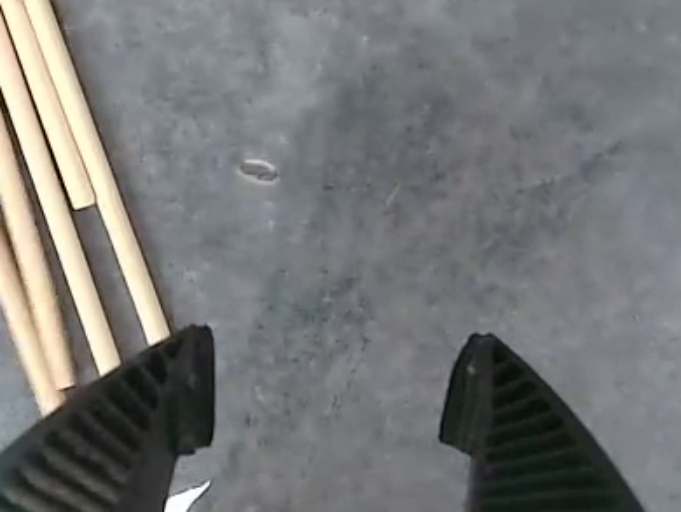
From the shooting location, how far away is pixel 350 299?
19.5 centimetres

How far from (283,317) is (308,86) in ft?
0.19

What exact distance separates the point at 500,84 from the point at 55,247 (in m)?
0.12

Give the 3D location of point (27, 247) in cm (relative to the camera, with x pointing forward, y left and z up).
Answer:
(18.4, 7.5, 0.2)

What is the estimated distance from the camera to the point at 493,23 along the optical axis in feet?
0.63

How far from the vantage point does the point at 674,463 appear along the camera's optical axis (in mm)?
207

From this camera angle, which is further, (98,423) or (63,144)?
(63,144)

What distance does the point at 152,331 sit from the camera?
18.9cm

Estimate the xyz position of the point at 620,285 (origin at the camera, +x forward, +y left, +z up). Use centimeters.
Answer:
(20.1, -6.9, -0.7)

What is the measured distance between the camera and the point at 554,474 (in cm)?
10.1

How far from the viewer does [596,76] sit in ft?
0.64

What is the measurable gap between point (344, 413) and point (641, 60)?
112mm

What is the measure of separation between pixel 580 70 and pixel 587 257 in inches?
1.79

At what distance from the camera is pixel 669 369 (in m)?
0.20

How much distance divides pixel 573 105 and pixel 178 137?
9.6 cm

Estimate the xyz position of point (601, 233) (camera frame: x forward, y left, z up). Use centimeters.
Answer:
(20.0, -6.4, 0.6)

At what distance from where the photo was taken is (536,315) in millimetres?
200

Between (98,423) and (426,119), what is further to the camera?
(426,119)

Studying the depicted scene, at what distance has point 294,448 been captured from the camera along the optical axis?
0.20 metres

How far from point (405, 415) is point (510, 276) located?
4.3 centimetres
